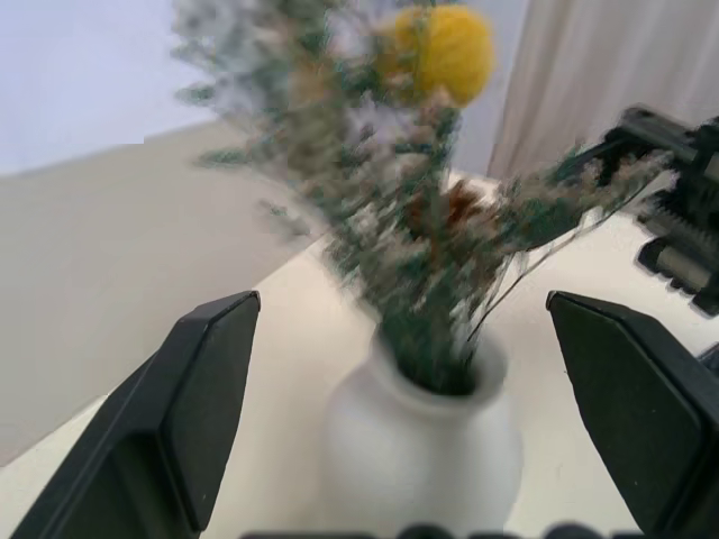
the point at [706, 404] distance from viewpoint: 0.061 m
range to the point at [684, 386]: 0.064 m
distance from camera to the point at [427, 336]: 0.130 m
the point at [681, 139] distance from lens: 0.150 m
d_depth(the point at [626, 23], the point at [622, 469]): 0.891 m
distance the point at [622, 469] to the point at [519, 126]: 1.289 m
the point at [519, 126] observed depth: 1.220 m
